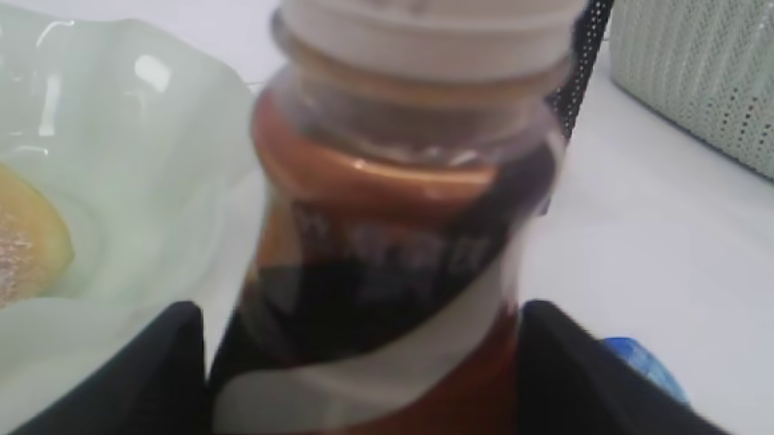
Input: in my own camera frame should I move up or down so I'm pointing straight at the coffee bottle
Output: up
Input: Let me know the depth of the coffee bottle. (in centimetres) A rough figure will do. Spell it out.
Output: nine centimetres
